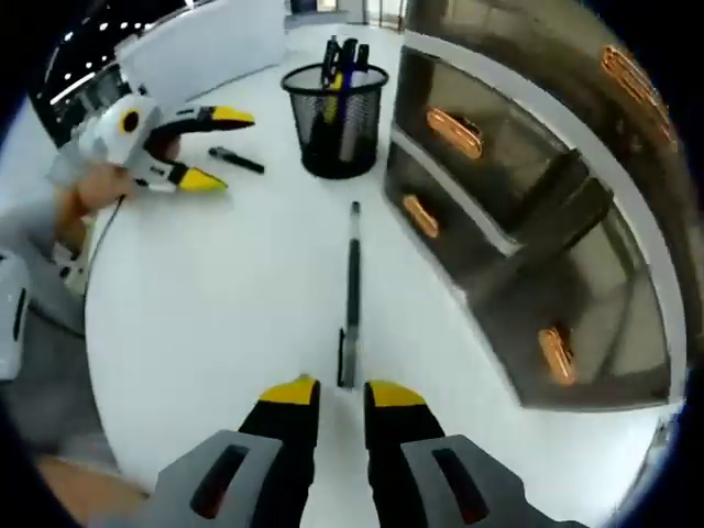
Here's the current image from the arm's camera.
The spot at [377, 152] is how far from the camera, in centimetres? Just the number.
23.0
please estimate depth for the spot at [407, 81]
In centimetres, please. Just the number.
9.3
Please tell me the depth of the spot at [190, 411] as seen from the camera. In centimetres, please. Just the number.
13.1
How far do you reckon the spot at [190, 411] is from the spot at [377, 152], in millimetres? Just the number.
307
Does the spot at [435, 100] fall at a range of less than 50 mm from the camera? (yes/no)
no
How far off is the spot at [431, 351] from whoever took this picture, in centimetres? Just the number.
15.1
